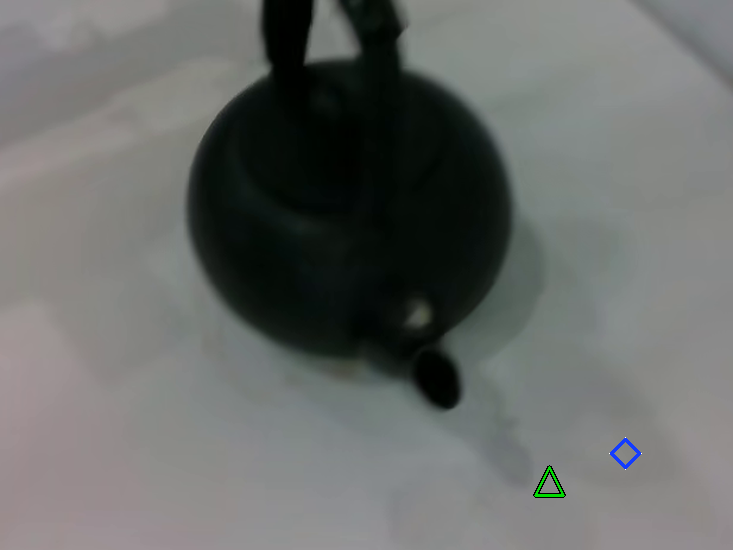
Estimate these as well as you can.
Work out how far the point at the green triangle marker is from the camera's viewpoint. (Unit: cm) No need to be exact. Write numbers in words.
twenty-six centimetres
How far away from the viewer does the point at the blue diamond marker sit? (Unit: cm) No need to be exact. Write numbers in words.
twenty-six centimetres
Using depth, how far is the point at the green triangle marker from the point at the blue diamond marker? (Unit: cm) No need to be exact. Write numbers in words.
three centimetres
